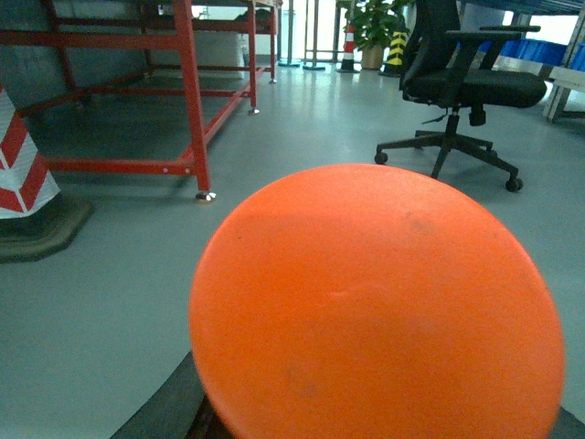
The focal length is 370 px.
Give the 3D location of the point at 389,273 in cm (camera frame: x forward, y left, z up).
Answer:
(6.7, -1.6, -0.8)

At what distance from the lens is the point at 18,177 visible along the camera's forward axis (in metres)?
0.986

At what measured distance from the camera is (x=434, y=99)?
1.471 metres

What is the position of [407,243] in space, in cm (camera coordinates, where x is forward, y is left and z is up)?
(7.0, -2.0, -0.3)

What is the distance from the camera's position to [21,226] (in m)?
1.083

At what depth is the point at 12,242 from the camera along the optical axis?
41.64 inches

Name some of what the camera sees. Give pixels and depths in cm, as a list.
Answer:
- orange disc [375, 306]: 6.4 cm

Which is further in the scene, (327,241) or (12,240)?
(12,240)

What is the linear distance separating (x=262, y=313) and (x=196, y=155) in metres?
1.315

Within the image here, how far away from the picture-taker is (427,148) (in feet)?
6.730

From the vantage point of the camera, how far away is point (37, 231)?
3.597 feet

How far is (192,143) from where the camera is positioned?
1.269 m

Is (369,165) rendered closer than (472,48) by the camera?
Yes

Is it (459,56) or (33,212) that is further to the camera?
(459,56)

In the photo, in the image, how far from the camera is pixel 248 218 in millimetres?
78

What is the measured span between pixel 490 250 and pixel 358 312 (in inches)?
1.12

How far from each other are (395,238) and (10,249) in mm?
1288
